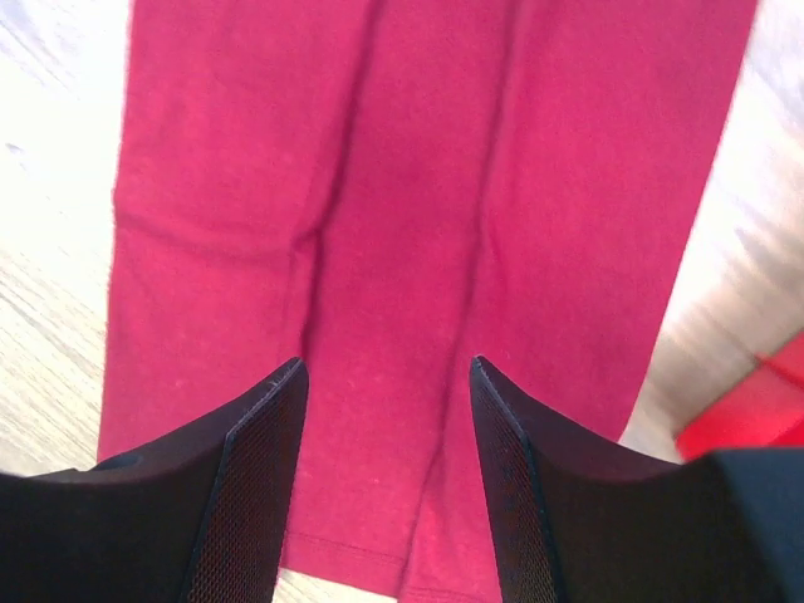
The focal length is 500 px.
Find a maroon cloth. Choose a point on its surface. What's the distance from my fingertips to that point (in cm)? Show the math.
Where the fingertips would meet: at (385, 369), depth ~ 14.9 cm
Maroon cloth: at (386, 191), depth ~ 23.9 cm
Forward = object depth - fingertip depth = 23.9 - 14.9 = 9.0 cm
Right of the fingertips ~ -0.3 cm
Down from the fingertips ~ -7.4 cm
Straight-line distance = sqrt(forward**2 + right**2 + down**2) = sqrt(9.0**2 + (-0.3)**2 + (-7.4)**2) = 11.7 cm
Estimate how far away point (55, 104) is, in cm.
24.8
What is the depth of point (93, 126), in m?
0.249
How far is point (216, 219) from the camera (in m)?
0.251
